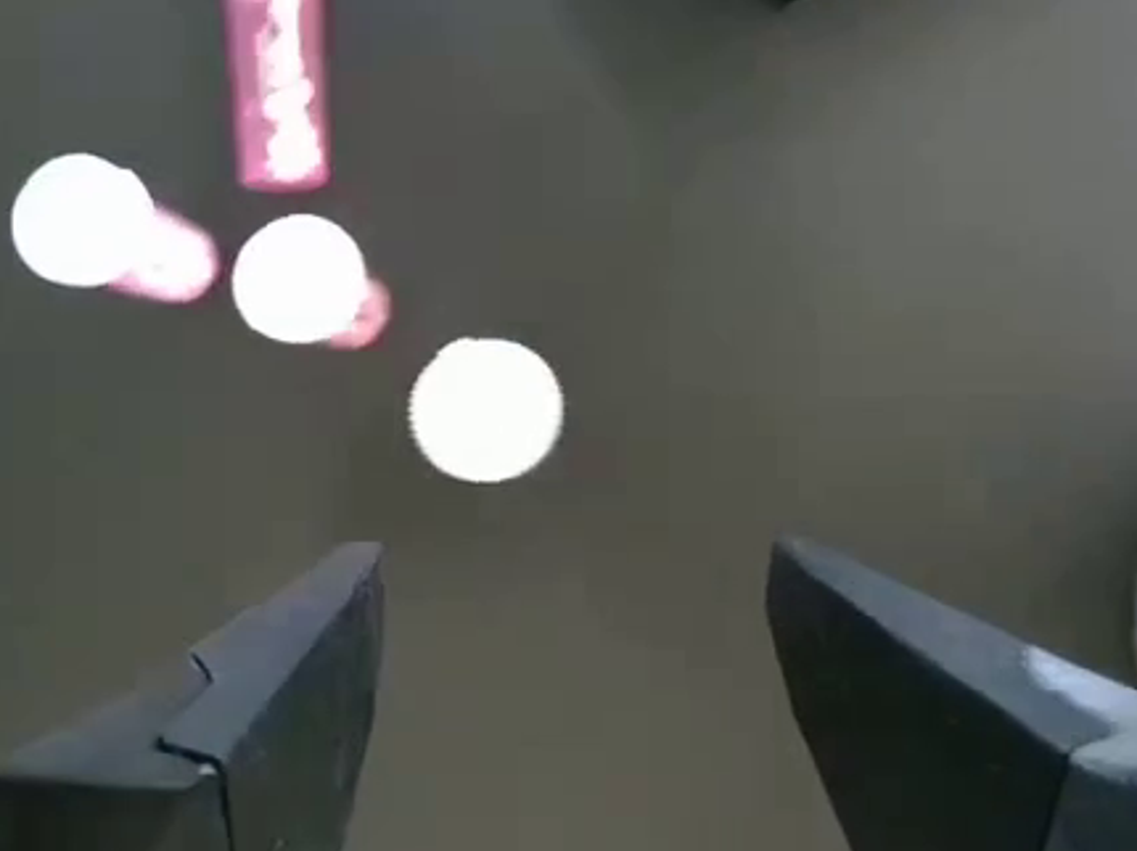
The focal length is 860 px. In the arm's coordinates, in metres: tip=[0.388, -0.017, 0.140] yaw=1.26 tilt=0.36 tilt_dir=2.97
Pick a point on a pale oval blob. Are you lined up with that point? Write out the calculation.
Pale oval blob: pixel (487, 392)
Going straight down, the gripper lands at: (581, 511)
Error right in the picture ~ -0.021 m
Error up in the picture ~ 0.030 m
Picture right, in the arm's axes = (cos(yaw), sin(yaw)) = (cos(1.26), sin(1.26)) = (0.306, 0.952)
Picture up, in the arm's axes = (-sin(yaw), cos(yaw)) = (-0.952, 0.306)
Move = error right * picture right + error up * picture up = -0.021 * (0.306, 0.952) + 0.030 * (-0.952, 0.306) = (-0.035, -0.011) m
Target = tip + move = (0.388, -0.017) + (-0.035, -0.011) = (0.353, -0.028) m
Length of the move = sqrt((-0.035)**2 + (-0.011)**2) = 0.037 m
Lined up (within 0.02 m)? 0.037 >= 0.02, so no
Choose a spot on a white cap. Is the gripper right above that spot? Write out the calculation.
White cap: pixel (83, 210)
Going straight down, the gripper lands at: (581, 511)
Error right in the picture ~ -0.107 m
Error up in the picture ~ 0.069 m
Picture right, in the arm's axes = (cos(yaw), sin(yaw)) = (cos(1.26), sin(1.26)) = (0.306, 0.952)
Picture up, in the arm's axes = (-sin(yaw), cos(yaw)) = (-0.952, 0.306)
Move = error right * picture right + error up * picture up = -0.107 * (0.306, 0.952) + 0.069 * (-0.952, 0.306) = (-0.098, -0.081) m
Target = tip + move = (0.388, -0.017) + (-0.098, -0.081) = (0.290, -0.098) m
Length of the move = sqrt((-0.098)**2 + (-0.081)**2) = 0.127 m
Lined up (within 0.02 m)? 0.127 >= 0.02, so no
